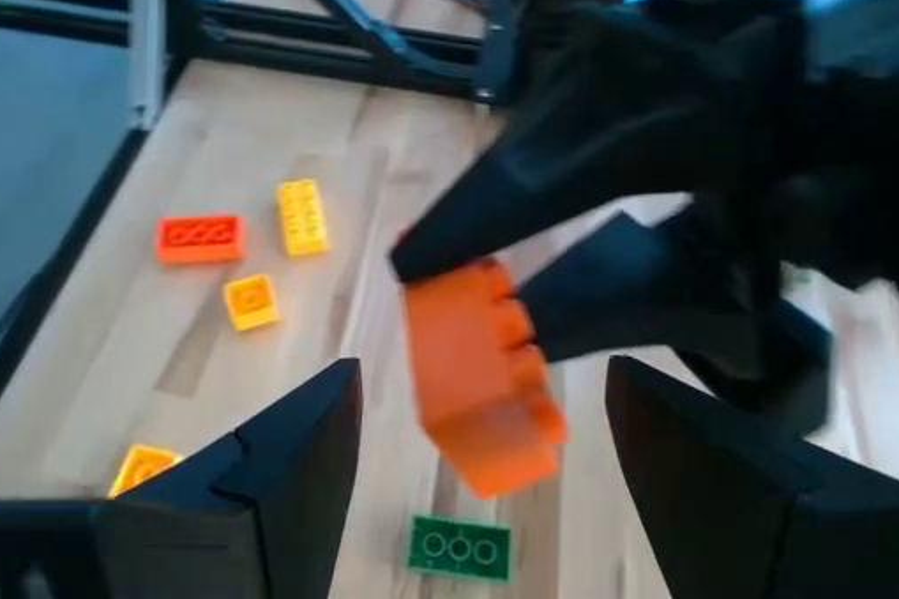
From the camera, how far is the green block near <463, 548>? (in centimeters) 35.8 centimeters
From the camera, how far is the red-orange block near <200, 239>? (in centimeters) 45.4 centimeters
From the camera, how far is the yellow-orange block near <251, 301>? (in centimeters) 43.5 centimeters
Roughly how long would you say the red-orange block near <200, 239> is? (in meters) 0.065 meters
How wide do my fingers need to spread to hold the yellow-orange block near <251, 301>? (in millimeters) 33 millimeters
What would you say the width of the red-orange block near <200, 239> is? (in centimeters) 3.7 centimeters
